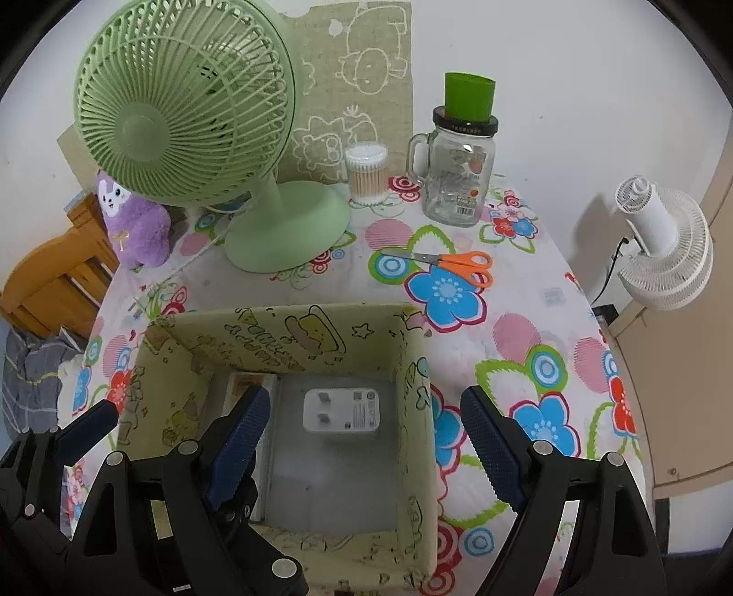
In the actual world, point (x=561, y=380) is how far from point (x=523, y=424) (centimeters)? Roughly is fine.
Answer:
They're about 6 centimeters apart.
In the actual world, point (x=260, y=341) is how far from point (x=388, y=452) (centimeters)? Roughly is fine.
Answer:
They're about 13 centimeters apart.
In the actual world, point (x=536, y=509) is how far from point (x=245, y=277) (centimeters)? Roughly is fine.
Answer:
They're about 34 centimeters apart.
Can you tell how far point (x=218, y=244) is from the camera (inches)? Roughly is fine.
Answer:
14 inches or so.
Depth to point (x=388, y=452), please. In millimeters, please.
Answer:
Close to 198 millimeters.
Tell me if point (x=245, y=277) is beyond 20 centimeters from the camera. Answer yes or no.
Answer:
yes
